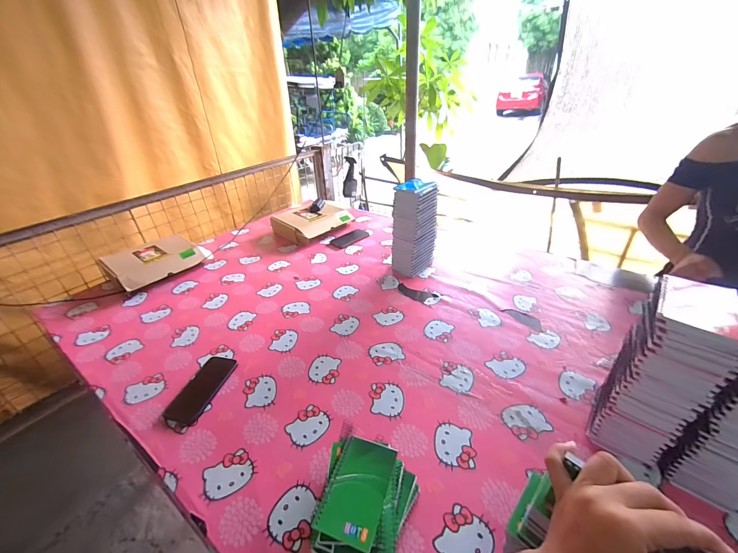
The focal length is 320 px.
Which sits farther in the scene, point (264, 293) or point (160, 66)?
point (160, 66)

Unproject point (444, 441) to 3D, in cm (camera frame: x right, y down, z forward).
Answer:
(14.0, 30.6, 58.7)

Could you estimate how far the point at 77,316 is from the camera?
3.255 feet

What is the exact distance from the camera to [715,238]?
0.988 metres

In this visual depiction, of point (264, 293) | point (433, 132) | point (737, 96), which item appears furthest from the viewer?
point (433, 132)

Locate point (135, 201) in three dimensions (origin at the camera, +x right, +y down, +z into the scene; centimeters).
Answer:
(-86.0, -27.7, 116.9)

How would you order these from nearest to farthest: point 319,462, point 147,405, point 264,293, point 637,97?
point 319,462
point 147,405
point 264,293
point 637,97

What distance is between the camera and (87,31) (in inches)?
45.65

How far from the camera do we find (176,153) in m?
1.528

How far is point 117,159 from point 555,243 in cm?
210.3

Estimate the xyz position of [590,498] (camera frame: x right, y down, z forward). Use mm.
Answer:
(166, 166, 237)

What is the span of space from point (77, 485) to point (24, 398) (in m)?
0.405

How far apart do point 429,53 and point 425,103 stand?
0.282 meters

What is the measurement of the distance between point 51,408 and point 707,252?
232.1cm

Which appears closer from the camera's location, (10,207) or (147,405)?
(147,405)

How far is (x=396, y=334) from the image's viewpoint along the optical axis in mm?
836

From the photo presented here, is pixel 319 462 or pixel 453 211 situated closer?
pixel 319 462

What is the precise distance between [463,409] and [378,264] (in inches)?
24.07

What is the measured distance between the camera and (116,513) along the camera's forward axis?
1290mm

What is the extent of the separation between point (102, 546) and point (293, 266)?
4.243ft

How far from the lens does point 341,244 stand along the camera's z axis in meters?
1.307

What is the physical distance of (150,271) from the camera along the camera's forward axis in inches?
42.06

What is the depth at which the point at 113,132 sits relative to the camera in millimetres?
1299
